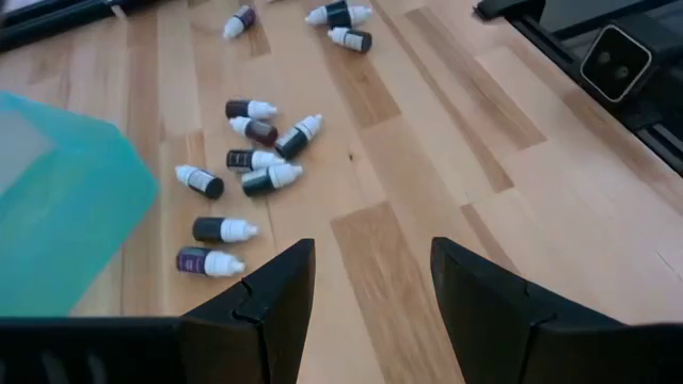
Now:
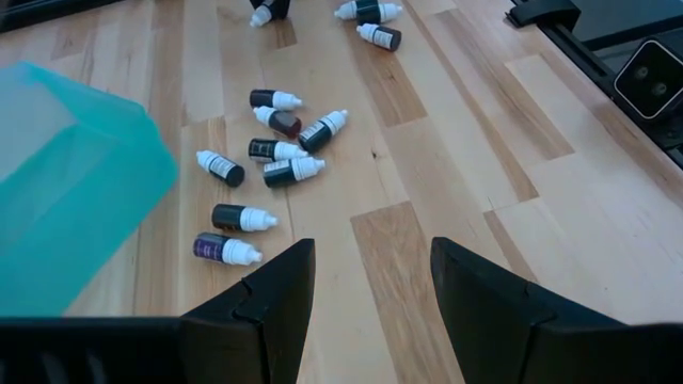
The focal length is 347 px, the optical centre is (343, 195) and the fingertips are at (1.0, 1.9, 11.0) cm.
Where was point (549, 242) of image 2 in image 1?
[526, 232]
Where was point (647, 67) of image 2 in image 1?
[608, 52]
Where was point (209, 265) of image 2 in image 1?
[192, 278]
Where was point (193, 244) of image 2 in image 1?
[176, 259]
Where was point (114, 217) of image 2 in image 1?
[96, 237]
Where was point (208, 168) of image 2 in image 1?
[187, 182]
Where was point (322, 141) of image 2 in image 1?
[299, 147]
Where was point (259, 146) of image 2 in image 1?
[237, 157]
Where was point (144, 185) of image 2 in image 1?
[124, 203]
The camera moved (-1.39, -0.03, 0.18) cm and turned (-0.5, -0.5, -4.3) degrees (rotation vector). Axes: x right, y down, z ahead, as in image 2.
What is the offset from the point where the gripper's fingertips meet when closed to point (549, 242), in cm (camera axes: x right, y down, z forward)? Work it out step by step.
In image 1: (526, 232)
Lens distortion: small
Corrected for the turn = (526, 232) rotated by (0.5, 0.5, 4.3) degrees = (526, 243)
Disparity in x = 526 - 549 = -23 px
Pixels from centre = 526 - 343 = 183 px
Depth = (focal length * move right - pixels from centre * move ahead) / disparity = (347 * (-1.39) - 183 * 0.18) / (-23) = (-482.33 - 32.94) / (-23) = -515.27 / (-23) = 22.4 cm
Right of the camera = (x - centre x) * depth / focal length = (549 - 343) * 22.4 / 347 = 13.3 cm
Down from the camera = (y - centre y) * depth / focal length = (242 - 195) * 22.4 / 347 = 3.0 cm
Offset = (right, down, depth) - fingertips = (13.3, 3.0, 22.4) - (1.0, 1.9, 11.0) = (12.3, 1.1, 11.4) cm
Between the fingers? no
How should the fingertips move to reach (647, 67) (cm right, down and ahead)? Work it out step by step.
In image 1: (608, 52)
Lens distortion: small
Corrected for the turn = (608, 52) rotated by (0.5, 0.5, 4.3) degrees = (624, 68)
Disparity in x = 624 - 647 = -23 px
Pixels from centre = 624 - 343 = 281 px
Depth = (focal length * move right - pixels from centre * move ahead) / disparity = (347 * (-1.39) - 281 * 0.18) / (-23) = (-482.33 - 50.58) / (-23) = -532.91 / (-23) = 23.2 cm
Right of the camera ~ 20.6 cm
Down from the camera ~ -8.6 cm
Offset = (right, down, depth) - fingertips = (20.6, -8.6, 23.2) - (1.0, 1.9, 11.0) = (19.6, -10.5, 12.2) cm
Between the fingers? no
